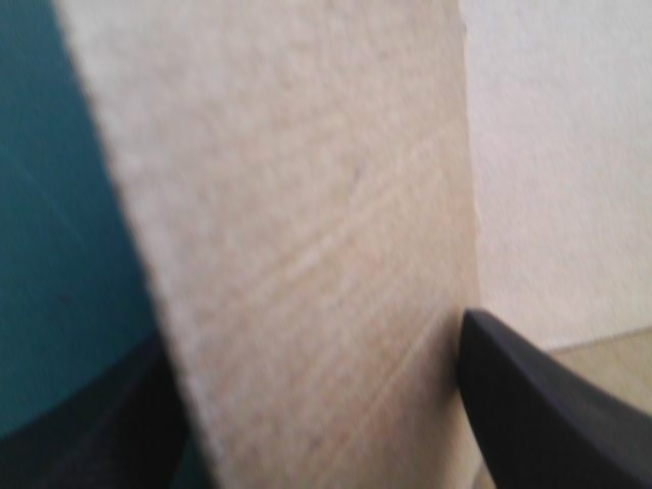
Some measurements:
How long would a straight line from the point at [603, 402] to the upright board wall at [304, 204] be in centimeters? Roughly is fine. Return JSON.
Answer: {"value_cm": 6}
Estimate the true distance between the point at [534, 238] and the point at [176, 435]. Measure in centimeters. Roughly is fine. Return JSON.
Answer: {"value_cm": 13}
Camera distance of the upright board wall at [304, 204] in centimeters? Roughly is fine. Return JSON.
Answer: {"value_cm": 7}
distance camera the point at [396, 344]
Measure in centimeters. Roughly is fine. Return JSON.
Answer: {"value_cm": 10}
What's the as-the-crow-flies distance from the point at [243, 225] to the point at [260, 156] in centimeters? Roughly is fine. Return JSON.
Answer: {"value_cm": 1}
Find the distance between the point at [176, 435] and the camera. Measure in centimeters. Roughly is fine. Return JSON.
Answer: {"value_cm": 10}
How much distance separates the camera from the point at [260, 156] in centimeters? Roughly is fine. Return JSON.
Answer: {"value_cm": 6}
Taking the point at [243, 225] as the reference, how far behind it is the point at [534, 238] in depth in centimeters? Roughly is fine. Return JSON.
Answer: {"value_cm": 11}
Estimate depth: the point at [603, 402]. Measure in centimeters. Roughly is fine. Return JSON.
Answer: {"value_cm": 8}
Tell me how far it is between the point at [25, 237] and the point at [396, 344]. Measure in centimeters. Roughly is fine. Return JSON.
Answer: {"value_cm": 12}
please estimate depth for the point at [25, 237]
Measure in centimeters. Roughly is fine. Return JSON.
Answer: {"value_cm": 16}
